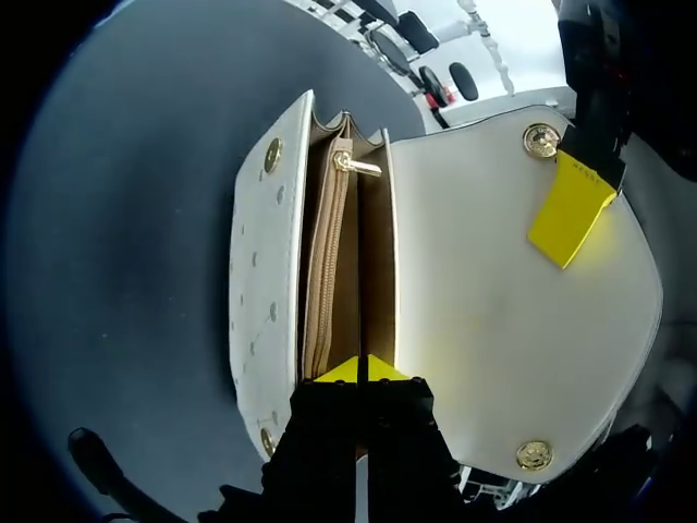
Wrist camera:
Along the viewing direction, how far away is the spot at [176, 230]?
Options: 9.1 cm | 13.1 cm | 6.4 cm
13.1 cm
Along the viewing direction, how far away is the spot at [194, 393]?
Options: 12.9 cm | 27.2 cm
12.9 cm
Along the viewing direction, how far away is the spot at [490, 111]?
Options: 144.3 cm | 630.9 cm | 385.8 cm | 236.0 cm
236.0 cm
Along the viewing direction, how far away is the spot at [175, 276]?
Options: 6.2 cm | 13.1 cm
13.1 cm
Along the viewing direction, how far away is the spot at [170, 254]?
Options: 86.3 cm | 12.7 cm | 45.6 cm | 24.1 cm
12.7 cm
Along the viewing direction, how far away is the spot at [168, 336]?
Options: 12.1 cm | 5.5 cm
12.1 cm
